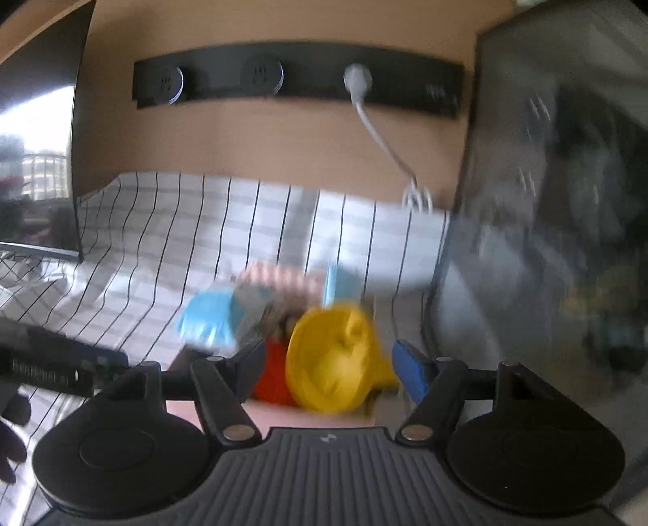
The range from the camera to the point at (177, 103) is 12.8 inches.
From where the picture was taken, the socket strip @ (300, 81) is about 12.5 inches away.
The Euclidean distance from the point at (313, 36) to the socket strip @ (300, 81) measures 2.6 inches.
